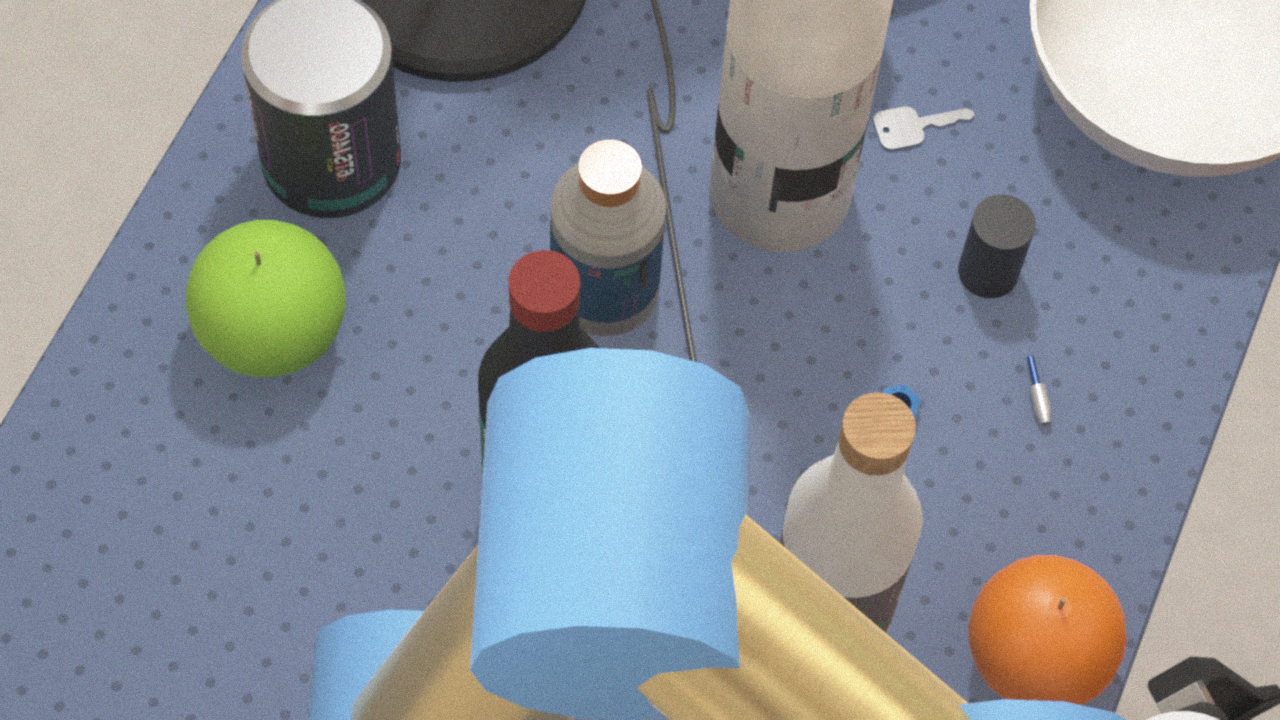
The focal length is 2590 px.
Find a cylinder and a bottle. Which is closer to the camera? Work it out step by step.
Cylinder: at (996, 246), depth ≈ 130.8 cm
Bottle: at (860, 509), depth ≈ 110.1 cm
Depths: 110.1 < 130.8
Answer: bottle
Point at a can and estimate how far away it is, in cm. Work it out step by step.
Position in the image: (323, 105)
Endpoints: (251, 114), (395, 101)
Span in pixels = √((395 - 251)² + (114 - 101)²) = 145 px
Physical span ≈ 7.2 cm
Depth = focal length × physical span / span in pixels = 2590 × 7.2 / 145 = 128.6 cm
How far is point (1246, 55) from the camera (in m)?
1.42
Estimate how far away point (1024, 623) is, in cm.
120.3
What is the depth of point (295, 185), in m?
1.33
